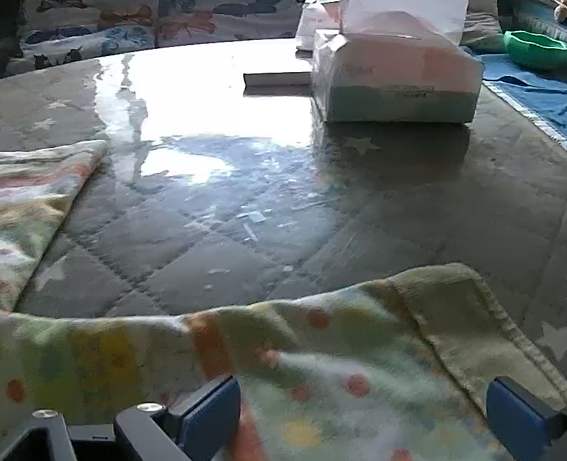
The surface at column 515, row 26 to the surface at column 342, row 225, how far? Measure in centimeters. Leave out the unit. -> 208.9
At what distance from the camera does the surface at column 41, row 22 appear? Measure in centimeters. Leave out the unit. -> 159.3
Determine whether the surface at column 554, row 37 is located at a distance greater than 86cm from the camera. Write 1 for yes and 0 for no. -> 1
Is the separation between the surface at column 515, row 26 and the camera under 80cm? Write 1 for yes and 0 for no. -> 0
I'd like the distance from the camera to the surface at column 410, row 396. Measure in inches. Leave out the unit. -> 6.5
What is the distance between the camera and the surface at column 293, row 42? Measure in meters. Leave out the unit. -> 0.549
